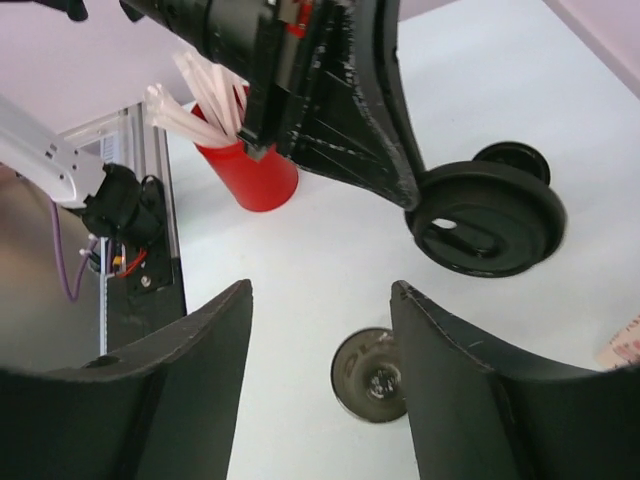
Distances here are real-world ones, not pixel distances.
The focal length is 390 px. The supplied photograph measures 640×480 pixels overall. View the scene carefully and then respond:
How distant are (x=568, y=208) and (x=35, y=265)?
81.1 cm

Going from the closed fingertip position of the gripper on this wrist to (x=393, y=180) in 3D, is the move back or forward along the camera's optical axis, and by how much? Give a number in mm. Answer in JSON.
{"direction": "forward", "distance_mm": 72}

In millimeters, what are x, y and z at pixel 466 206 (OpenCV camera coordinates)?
(75, -19, 206)

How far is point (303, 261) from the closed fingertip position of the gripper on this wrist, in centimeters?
39.6

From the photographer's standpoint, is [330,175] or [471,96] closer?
[330,175]

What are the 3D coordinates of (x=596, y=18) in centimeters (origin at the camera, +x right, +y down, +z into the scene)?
(42.5, -35.1, 60.5)

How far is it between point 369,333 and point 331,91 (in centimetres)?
26.1

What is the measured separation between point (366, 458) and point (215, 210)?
0.407 meters

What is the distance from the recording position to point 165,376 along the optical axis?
0.227 ft

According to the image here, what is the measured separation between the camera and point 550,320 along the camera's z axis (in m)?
0.446

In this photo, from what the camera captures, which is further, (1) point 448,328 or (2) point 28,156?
(2) point 28,156

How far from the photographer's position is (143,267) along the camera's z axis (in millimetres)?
587

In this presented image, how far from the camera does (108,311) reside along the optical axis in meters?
0.572

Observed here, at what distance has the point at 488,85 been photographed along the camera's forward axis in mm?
610

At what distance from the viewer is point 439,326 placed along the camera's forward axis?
0.097 m

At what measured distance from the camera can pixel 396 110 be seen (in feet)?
0.648

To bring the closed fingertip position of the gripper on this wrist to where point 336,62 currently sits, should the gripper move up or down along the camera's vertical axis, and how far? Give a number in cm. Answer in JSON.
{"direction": "up", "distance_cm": 10.0}

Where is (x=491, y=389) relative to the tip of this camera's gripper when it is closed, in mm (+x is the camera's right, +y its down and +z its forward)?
(27, 6, -89)

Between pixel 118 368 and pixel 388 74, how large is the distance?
0.169m

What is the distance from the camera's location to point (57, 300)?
60.2 cm

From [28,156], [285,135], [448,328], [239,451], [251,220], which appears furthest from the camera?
[251,220]

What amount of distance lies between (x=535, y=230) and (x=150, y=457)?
7.85 inches

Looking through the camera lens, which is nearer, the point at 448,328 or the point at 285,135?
the point at 448,328

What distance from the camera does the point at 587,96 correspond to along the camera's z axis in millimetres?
565

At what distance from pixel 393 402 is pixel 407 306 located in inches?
10.25

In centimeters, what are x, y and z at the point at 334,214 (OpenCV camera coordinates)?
(1.4, -4.1, 56.7)

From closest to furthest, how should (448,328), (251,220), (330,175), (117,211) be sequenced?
1. (448,328)
2. (330,175)
3. (117,211)
4. (251,220)
